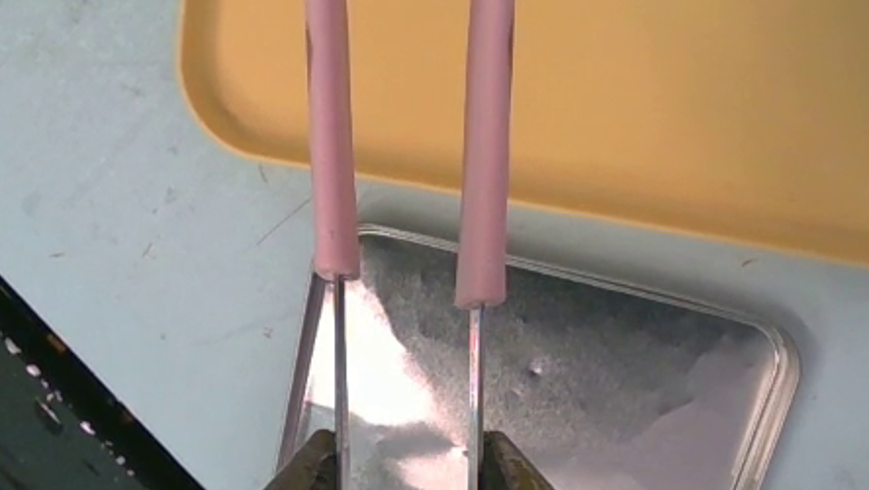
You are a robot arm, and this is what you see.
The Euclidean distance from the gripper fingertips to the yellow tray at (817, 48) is 228 mm.
